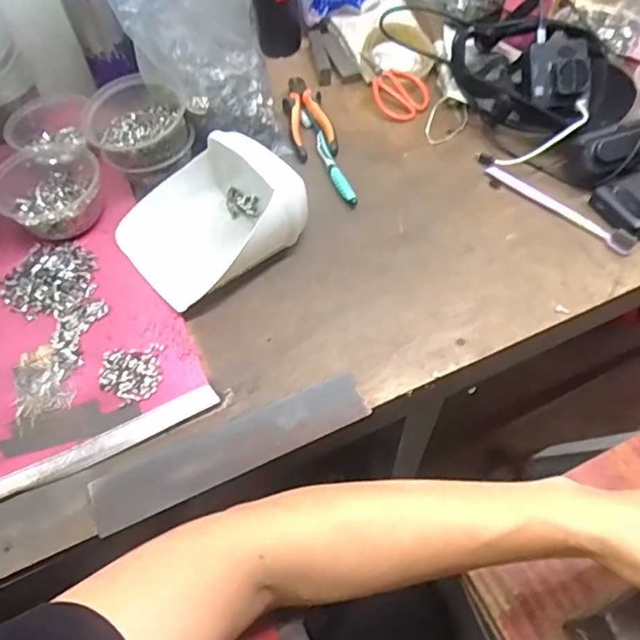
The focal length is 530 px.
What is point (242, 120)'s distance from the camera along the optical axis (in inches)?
24.97

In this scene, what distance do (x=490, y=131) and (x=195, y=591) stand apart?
24.68 inches

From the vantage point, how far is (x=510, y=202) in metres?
0.615

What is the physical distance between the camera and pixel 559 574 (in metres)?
0.440

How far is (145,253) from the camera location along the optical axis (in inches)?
22.24

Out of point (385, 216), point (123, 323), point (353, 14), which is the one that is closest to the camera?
point (123, 323)

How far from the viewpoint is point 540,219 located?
1.969 ft

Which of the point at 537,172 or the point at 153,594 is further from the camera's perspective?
the point at 537,172

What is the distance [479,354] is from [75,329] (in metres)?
0.400

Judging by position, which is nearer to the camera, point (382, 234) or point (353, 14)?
point (382, 234)

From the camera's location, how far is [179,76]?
60.2cm

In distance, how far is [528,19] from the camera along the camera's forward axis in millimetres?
687

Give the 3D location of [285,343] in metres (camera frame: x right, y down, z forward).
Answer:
(-0.035, 0.023, 0.528)

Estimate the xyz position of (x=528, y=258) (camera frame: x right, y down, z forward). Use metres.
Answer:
(0.224, -0.066, 0.571)

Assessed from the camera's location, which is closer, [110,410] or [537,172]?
[110,410]

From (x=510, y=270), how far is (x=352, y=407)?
230 mm

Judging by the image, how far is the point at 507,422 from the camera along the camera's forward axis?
1.079 m

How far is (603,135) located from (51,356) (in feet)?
2.047

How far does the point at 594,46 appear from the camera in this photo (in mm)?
663

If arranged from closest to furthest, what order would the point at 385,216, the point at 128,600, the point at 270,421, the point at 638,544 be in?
the point at 128,600 < the point at 638,544 < the point at 270,421 < the point at 385,216

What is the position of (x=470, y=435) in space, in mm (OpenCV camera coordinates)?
(303, 232, 1068)

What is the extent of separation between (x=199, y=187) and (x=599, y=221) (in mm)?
451

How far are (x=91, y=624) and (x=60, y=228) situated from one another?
44.5 cm
